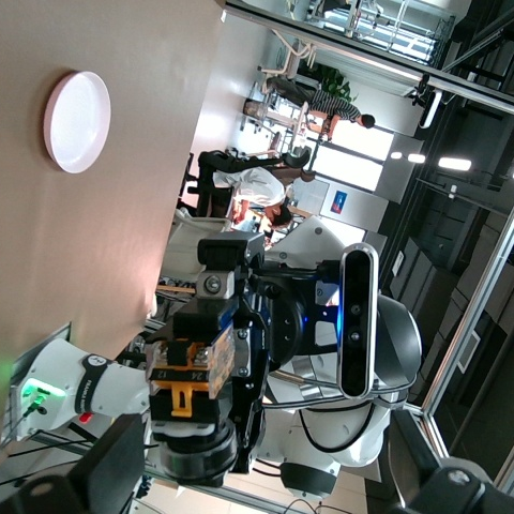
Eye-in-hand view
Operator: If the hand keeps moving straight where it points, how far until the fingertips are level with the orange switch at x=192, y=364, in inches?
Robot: 0.6
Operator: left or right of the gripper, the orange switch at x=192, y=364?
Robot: left
